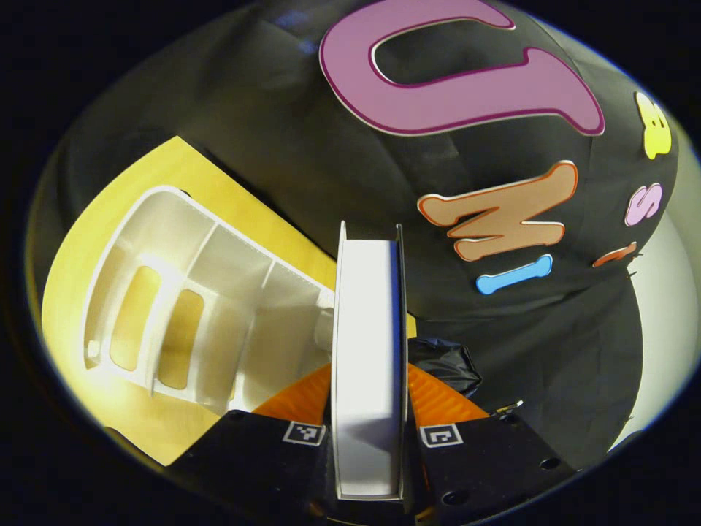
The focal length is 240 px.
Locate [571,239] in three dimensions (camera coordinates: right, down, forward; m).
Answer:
(0.573, -0.075, 0.404)

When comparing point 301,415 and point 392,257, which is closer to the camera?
point 301,415

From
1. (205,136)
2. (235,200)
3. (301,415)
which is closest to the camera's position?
(301,415)

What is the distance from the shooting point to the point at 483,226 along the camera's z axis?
411 mm

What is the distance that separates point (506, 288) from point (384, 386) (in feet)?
2.47

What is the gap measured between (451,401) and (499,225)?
0.44 m

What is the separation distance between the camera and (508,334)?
2.886 feet

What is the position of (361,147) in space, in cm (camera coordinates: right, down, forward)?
(1.2, -18.2, 28.8)

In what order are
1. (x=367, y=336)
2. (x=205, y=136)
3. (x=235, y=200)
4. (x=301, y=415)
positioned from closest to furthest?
(x=301, y=415) < (x=367, y=336) < (x=205, y=136) < (x=235, y=200)

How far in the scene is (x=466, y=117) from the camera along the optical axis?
0.19m

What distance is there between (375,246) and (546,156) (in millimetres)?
353

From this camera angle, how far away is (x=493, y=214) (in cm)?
37.7

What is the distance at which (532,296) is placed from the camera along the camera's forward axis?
0.72 m

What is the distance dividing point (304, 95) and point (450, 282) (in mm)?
630

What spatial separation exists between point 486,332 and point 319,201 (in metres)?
1.01

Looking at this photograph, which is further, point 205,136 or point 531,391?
point 531,391

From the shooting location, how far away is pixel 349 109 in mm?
229

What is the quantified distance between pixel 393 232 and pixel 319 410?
0.43 m

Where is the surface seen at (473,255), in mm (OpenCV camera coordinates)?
(296, -22, 509)

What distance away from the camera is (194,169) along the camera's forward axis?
0.33m

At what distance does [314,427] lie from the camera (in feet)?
0.21

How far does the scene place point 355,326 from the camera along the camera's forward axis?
0.11 metres
